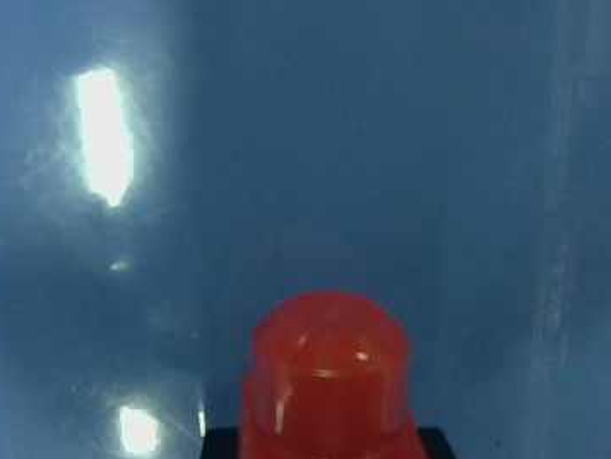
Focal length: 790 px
the point at (4, 84) camera distance:
138 mm
direct distance the point at (478, 264)–the point at (166, 5):
77 mm
the point at (527, 345) depth from viewpoint:
164 mm
distance from the point at (67, 156) to the point at (286, 187):
41 mm
depth reading for the point at (67, 156):
144 mm
